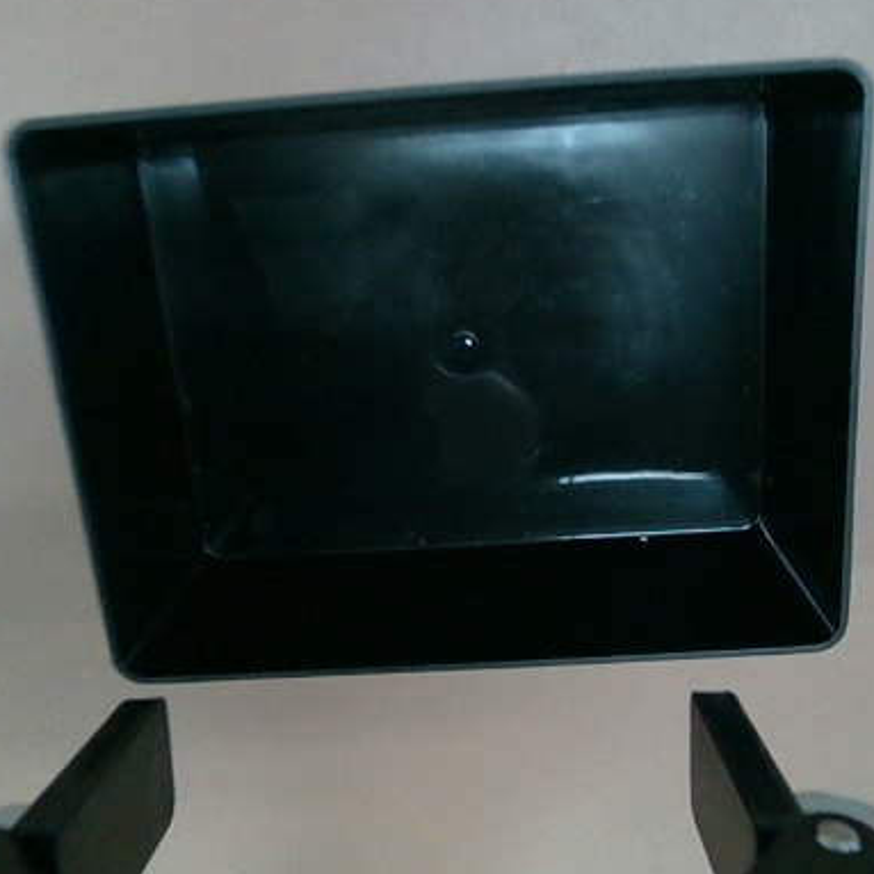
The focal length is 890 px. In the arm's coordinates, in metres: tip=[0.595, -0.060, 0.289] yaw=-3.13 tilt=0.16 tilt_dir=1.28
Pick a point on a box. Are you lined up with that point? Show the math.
Box: at (466, 375)
Going straight down, the gripper lands at: (490, 352)
Offset right in the image ≈ -0.012 m
Offset up in the image ≈ -0.012 m
Image right, in the arm's axes = (cos(yaw), sin(yaw)) = (cos(-3.13), sin(-3.13)) = (-1.000, -0.012)
Image up, in the arm's axes = (-sin(yaw), cos(yaw)) = (0.012, -1.000)
Move = offset right × image right + offset up × image up = -0.012 × (-1.000, -0.012) + (-0.012) × (0.012, -1.000) = (0.012, 0.012) m
Goal = tip + move = (0.595, -0.060) + (0.012, 0.012) = (0.607, -0.048) m
Distance to move = √(0.012² + 0.012²) = 0.017 m
Lined up (within 0.02 m)? 0.017 < 0.02, so yes
